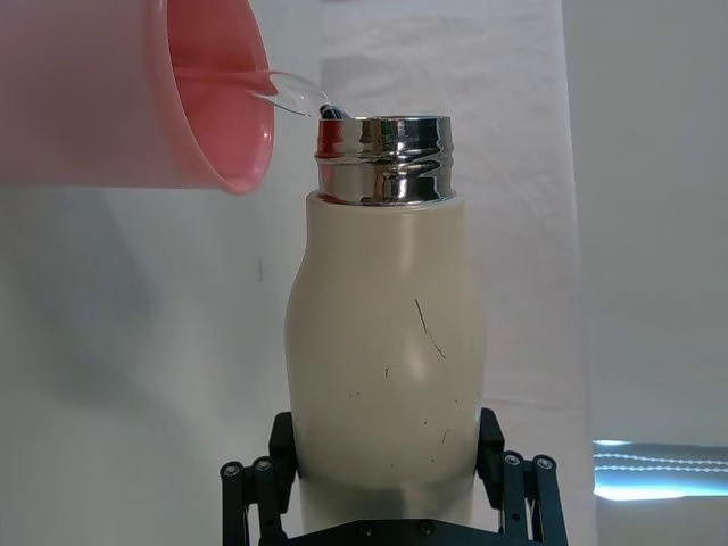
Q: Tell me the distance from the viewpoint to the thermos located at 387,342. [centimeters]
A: 12.0 cm.
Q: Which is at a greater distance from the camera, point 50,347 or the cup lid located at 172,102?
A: Point 50,347.
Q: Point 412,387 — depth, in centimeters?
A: 12.3 cm.
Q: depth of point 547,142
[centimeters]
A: 56.5 cm.
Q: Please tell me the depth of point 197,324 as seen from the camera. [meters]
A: 0.266 m.
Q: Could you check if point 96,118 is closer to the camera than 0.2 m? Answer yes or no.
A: Yes.
